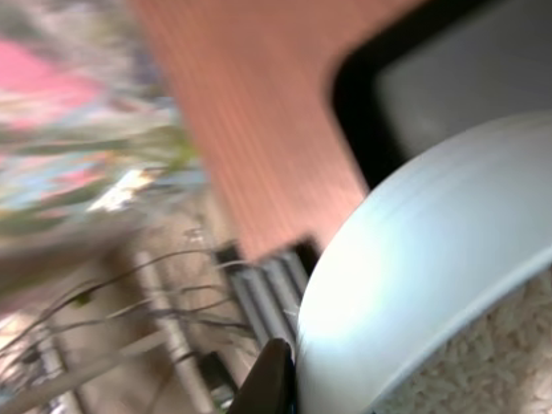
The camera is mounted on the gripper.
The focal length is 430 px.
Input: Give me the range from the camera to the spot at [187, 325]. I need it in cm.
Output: Approximately 158.9 centimeters.
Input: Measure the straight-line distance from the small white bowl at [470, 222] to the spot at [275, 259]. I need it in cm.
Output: Best guess: 24.4 centimeters.
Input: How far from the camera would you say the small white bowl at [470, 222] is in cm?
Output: 6.3 centimeters or so.
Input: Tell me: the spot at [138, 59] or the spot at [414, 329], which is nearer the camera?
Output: The closer one is the spot at [414, 329].
